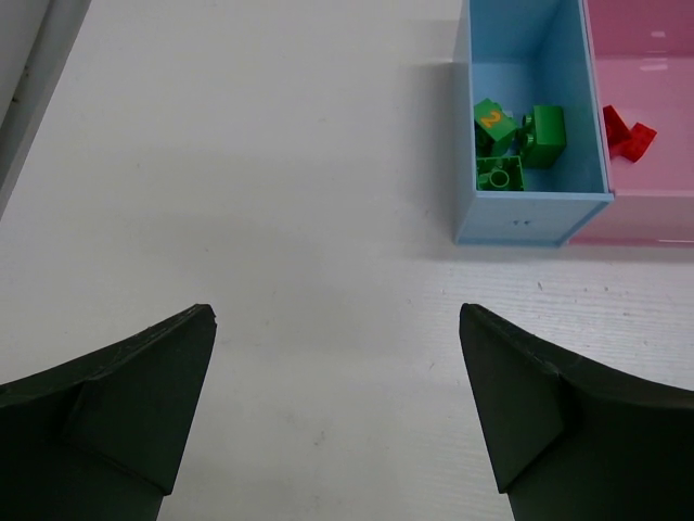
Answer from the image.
Operator: Estimate how far the spot at (20,201) lies from the spot at (79,175) in the physical scene.
[1] 1.4 centimeters
[2] 2.2 centimeters
[3] 5.2 centimeters
[4] 3.4 centimeters
Robot: [3]
Operator: Give the 3D distance separating the spot at (179,117) and the spot at (128,39).
[1] 11.1 centimeters
[2] 20.5 centimeters
[3] 70.4 centimeters
[4] 38.0 centimeters
Robot: [1]
Operator: How far away does the spot at (128,39) sit from the point where this was shot?
[1] 64.1 centimeters
[2] 105.1 centimeters
[3] 39.1 centimeters
Robot: [3]
Operator: Is the gap between the camera and the spot at (175,367) smaller than 25 centimeters?
[1] Yes
[2] No
Robot: [1]
